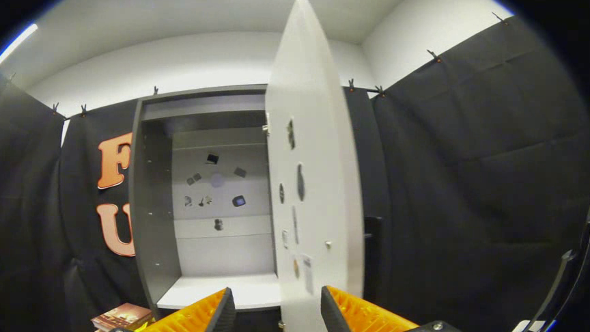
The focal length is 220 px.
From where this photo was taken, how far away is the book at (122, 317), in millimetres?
Its depth is about 456 mm.
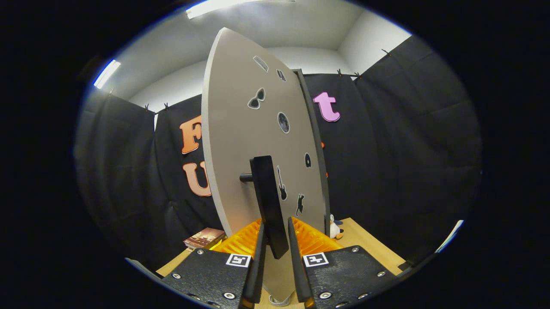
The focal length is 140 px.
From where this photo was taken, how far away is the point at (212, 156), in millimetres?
Its depth is about 115 mm.
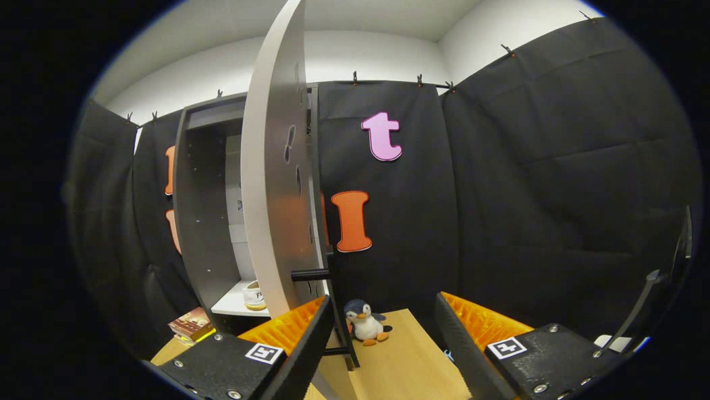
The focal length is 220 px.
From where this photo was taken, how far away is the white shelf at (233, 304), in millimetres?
Its depth is about 472 mm.
